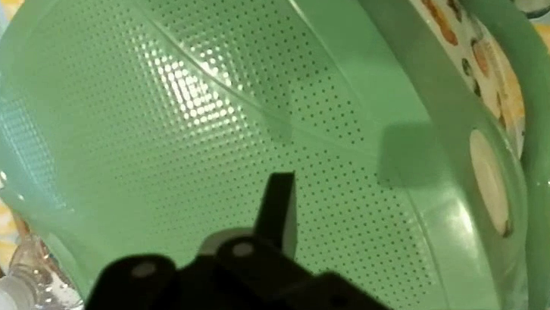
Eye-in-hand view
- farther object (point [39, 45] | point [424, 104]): point [39, 45]
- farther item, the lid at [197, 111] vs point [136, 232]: point [136, 232]
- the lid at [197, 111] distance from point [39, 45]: 3.0 inches
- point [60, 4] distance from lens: 8.7 inches
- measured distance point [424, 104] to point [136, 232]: 5.3 inches
